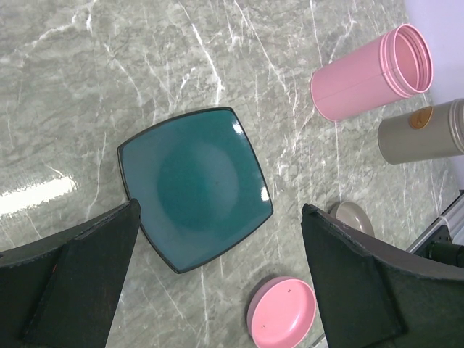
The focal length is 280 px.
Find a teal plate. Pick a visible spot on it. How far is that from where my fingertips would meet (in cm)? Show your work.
Where the fingertips would meet: at (219, 209), depth ≈ 14.9 cm
Teal plate: at (192, 185), depth ≈ 36.9 cm
Ahead = object depth - fingertip depth = 36.9 - 14.9 = 22.0 cm
Right of the fingertips ≈ -4.4 cm
Down from the fingertips ≈ -0.5 cm
Distance = √(ahead² + right² + down²) = √(22.0² + (-4.4)² + (-0.5)²) = 22.4 cm
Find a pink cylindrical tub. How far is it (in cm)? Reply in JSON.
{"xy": [366, 72], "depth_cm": 42.6}
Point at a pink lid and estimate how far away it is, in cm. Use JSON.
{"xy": [283, 315], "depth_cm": 43.1}
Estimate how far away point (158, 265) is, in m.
0.35
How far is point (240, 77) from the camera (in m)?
0.44
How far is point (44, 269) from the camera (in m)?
0.07
